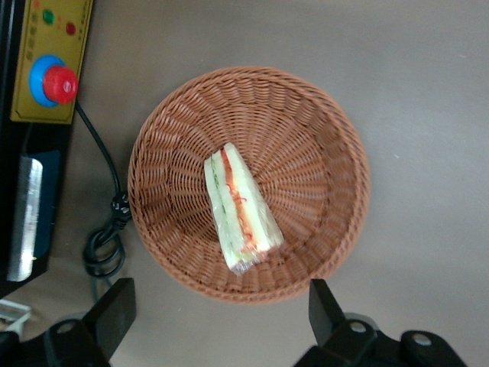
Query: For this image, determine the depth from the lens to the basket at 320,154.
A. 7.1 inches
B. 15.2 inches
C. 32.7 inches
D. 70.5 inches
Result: B
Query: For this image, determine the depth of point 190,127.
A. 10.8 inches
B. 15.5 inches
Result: B
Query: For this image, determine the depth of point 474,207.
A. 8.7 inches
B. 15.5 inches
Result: B
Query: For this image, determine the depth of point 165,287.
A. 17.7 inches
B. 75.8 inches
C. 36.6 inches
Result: A
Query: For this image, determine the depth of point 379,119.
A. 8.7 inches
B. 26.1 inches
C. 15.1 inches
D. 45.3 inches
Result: C
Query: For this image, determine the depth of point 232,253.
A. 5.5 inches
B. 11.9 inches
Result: B
